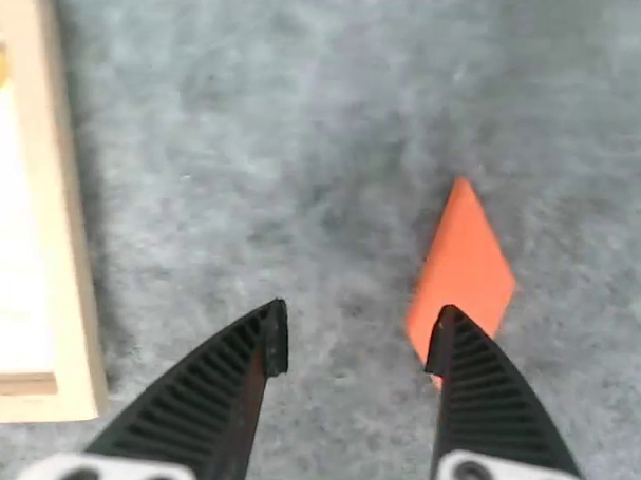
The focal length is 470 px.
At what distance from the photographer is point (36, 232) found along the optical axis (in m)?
0.13

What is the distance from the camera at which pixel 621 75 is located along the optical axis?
13.2 cm

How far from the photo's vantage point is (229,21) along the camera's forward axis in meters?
0.13

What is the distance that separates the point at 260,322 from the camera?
4.50 inches

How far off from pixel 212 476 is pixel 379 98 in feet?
0.33

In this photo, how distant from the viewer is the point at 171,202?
14.1 cm

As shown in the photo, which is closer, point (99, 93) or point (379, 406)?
point (99, 93)

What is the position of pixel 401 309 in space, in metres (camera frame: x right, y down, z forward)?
(0.026, 0.022, 0.149)

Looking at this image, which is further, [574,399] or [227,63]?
[574,399]

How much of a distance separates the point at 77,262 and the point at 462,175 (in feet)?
0.37

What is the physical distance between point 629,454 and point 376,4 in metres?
0.17

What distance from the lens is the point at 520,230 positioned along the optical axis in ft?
0.47

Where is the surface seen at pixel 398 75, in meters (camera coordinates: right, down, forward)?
(0.022, -0.046, 0.132)

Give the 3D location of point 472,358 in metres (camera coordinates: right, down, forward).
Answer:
(0.033, 0.026, 0.103)

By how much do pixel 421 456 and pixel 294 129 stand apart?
11.6 centimetres

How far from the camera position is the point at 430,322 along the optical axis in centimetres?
14.6

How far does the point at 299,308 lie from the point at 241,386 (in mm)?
54

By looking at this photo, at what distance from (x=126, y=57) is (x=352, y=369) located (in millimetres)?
114

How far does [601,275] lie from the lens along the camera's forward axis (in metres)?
0.15

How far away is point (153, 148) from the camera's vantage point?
0.449ft

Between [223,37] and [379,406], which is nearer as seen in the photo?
[223,37]
